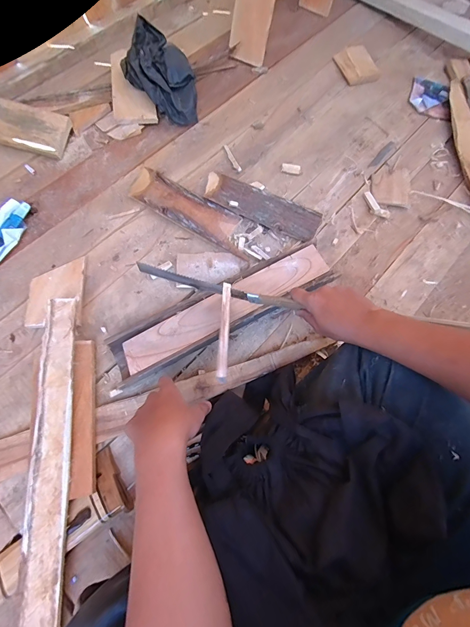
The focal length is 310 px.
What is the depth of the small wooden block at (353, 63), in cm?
82.5
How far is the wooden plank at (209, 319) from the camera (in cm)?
54.3
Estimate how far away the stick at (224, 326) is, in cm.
46.4
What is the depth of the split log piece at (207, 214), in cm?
65.6
